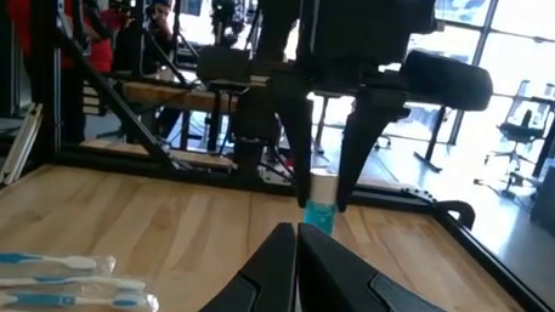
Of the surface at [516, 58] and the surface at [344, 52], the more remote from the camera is the surface at [516, 58].
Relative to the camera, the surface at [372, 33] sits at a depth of 8.1 inches.
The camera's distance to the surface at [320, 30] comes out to 8.5 inches.
